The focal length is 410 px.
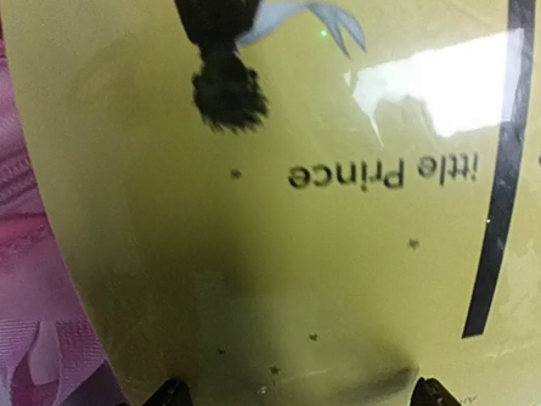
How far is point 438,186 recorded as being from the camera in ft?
0.24

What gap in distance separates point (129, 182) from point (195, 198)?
1.3 centimetres

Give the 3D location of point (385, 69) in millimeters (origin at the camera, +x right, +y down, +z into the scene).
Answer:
(19, -22, 64)

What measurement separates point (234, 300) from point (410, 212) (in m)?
0.04

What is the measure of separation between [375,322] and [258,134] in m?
0.05

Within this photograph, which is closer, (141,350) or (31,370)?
(141,350)

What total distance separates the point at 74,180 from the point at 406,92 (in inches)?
2.47

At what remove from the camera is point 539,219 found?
7.7 centimetres

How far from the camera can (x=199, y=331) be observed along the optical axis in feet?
0.30

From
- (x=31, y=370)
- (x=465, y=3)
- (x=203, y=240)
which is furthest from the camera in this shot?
(x=31, y=370)

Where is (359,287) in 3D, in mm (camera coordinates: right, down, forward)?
(18, 18, 83)

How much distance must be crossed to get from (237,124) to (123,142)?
2.1 cm

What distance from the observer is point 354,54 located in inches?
2.48

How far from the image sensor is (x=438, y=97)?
66 millimetres

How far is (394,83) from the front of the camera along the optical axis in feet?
0.21

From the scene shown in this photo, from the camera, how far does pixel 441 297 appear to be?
8.5cm

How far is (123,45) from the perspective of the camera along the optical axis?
63mm

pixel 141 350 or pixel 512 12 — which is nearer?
pixel 512 12

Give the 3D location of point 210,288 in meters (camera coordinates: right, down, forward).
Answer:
(-0.012, 0.018, 0.084)

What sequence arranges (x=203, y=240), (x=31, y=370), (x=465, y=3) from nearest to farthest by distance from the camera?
(x=465, y=3), (x=203, y=240), (x=31, y=370)

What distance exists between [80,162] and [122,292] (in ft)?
0.10

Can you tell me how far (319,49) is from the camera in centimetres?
6.3

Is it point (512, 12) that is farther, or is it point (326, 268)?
point (326, 268)
